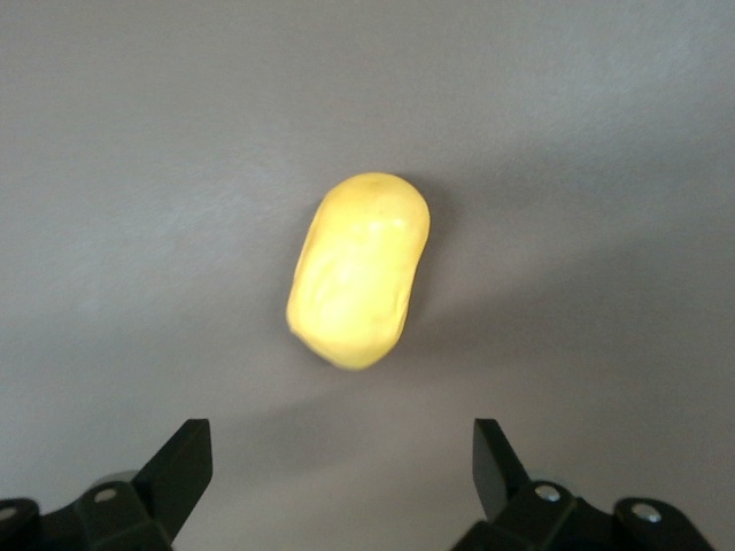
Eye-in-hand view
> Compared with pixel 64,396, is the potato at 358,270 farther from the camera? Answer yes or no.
no
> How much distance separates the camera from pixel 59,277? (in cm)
25.3 centimeters
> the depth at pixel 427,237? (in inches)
9.4 inches
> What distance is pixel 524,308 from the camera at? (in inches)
9.5 inches
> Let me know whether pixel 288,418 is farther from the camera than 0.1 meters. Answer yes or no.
yes
